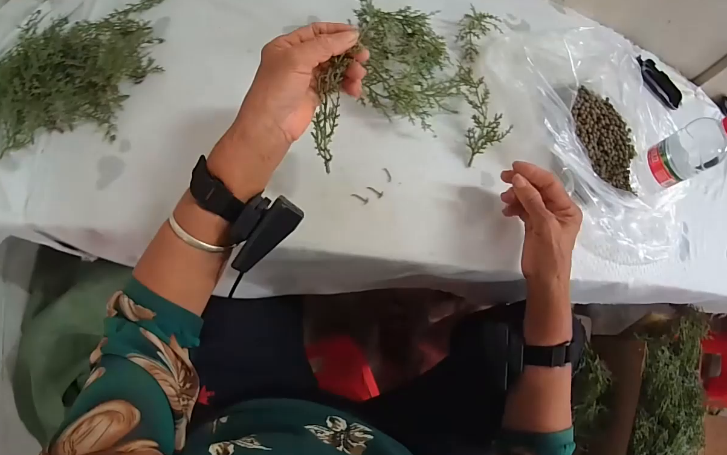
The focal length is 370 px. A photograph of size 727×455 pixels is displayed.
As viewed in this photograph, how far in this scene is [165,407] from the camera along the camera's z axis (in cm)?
22.9

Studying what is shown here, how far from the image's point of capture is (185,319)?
299 mm

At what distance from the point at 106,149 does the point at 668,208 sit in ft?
2.615

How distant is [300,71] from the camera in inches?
10.40

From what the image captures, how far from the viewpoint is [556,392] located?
32.6 centimetres

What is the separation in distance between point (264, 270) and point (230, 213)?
21.9 cm

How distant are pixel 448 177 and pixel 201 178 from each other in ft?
0.888

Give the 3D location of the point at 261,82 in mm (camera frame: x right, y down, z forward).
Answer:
(-78, -114, 267)

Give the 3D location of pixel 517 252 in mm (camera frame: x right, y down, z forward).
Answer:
(184, 27, 417)

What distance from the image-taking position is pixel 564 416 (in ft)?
1.069

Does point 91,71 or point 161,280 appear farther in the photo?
point 91,71

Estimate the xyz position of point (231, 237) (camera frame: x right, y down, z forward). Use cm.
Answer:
(-11.2, 0.8, 30.2)

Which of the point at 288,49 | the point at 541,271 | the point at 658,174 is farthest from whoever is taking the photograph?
the point at 658,174

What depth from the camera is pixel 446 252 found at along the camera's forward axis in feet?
1.330

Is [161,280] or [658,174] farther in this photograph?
[658,174]

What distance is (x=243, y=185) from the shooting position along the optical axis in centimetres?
29.1

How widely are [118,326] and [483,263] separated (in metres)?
0.380

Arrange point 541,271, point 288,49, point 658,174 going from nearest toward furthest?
1. point 288,49
2. point 541,271
3. point 658,174

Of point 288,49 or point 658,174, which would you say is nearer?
point 288,49

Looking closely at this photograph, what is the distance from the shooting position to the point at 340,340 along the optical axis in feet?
2.935

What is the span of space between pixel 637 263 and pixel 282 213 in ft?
1.593

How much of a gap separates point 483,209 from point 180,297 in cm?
33.6

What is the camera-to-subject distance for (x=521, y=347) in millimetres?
345
